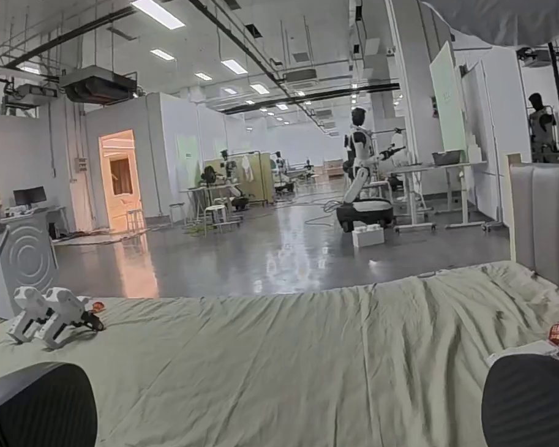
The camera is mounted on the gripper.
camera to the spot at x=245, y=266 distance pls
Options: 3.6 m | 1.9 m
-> 3.6 m
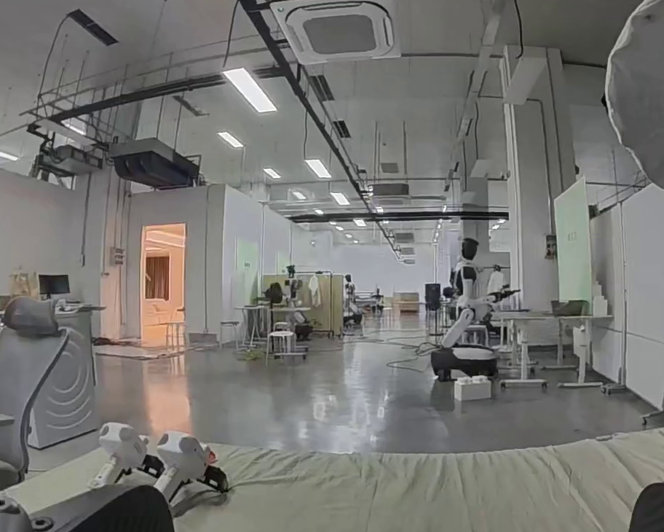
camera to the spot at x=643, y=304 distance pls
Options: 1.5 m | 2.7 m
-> 2.7 m
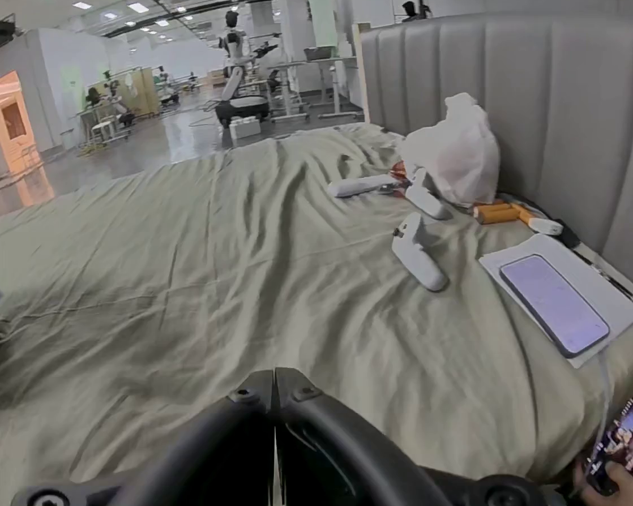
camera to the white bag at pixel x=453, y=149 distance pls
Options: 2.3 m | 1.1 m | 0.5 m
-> 0.5 m
